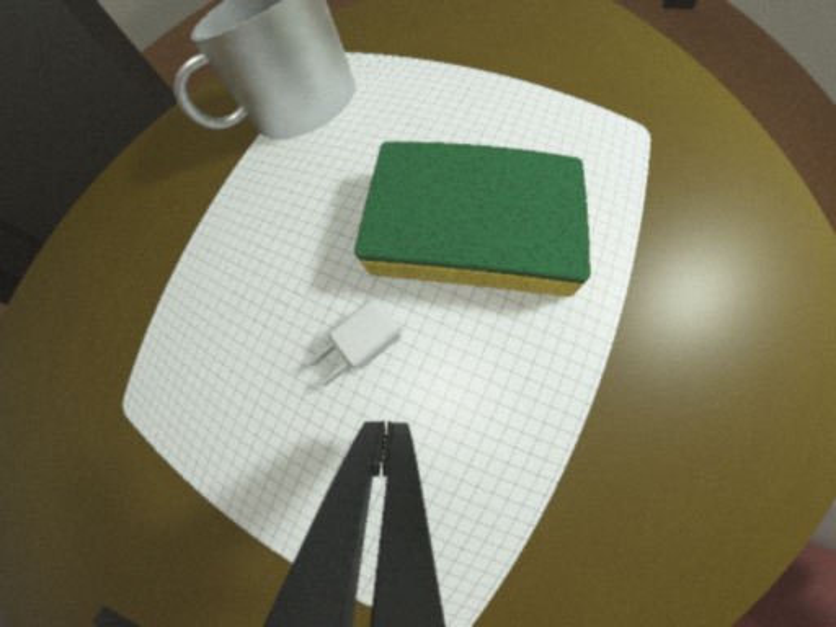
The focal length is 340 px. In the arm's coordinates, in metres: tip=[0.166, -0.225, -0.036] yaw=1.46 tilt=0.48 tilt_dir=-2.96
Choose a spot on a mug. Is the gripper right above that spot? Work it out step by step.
Mug: at (271, 66)
Going straight down, the gripper lands at: (400, 421)
Error right in the image ≈ -0.077 m
Error up in the image ≈ 0.200 m
Image right, in the arm's axes = (cos(yaw), sin(yaw)) = (cos(1.46), sin(1.46)) = (0.111, 0.994)
Image up, in the arm's axes = (-sin(yaw), cos(yaw)) = (-0.994, 0.111)
Move = error right × image right + error up × image up = -0.077 × (0.111, 0.994) + 0.200 × (-0.994, 0.111) = (-0.207, -0.054) m
Goal = tip + move = (0.166, -0.225) + (-0.207, -0.054) = (-0.041, -0.279) m
Length of the move = √((-0.207)² + (-0.054)²) = 0.214 m
Lined up (within 0.02 m)? 0.214 ≥ 0.02, so no
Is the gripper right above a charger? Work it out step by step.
Charger: at (361, 338)
Going straight down, the gripper lands at: (400, 421)
Error right in the image ≈ -0.017 m
Error up in the image ≈ 0.040 m
Image right, in the arm's axes = (cos(yaw), sin(yaw)) = (cos(1.46), sin(1.46)) = (0.111, 0.994)
Image up, in the arm's axes = (-sin(yaw), cos(yaw)) = (-0.994, 0.111)
Move = error right × image right + error up × image up = -0.017 × (0.111, 0.994) + 0.040 × (-0.994, 0.111) = (-0.042, -0.012) m
Goal = tip + move = (0.166, -0.225) + (-0.042, -0.012) = (0.124, -0.237) m
Length of the move = √((-0.042)² + (-0.012)²) = 0.044 m
Lined up (within 0.02 m)? 0.044 ≥ 0.02, so no
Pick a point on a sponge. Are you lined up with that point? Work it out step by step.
Sponge: at (477, 217)
Going straight down, the gripper lands at: (400, 421)
Error right in the image ≈ 0.041 m
Error up in the image ≈ 0.096 m
Image right, in the arm's axes = (cos(yaw), sin(yaw)) = (cos(1.46), sin(1.46)) = (0.111, 0.994)
Image up, in the arm's axes = (-sin(yaw), cos(yaw)) = (-0.994, 0.111)
Move = error right × image right + error up × image up = 0.041 × (0.111, 0.994) + 0.096 × (-0.994, 0.111) = (-0.091, 0.051) m
Goal = tip + move = (0.166, -0.225) + (-0.091, 0.051) = (0.075, -0.174) m
Length of the move = √((-0.091)² + 0.051²) = 0.104 m
Lined up (within 0.02 m)? 0.104 ≥ 0.02, so no
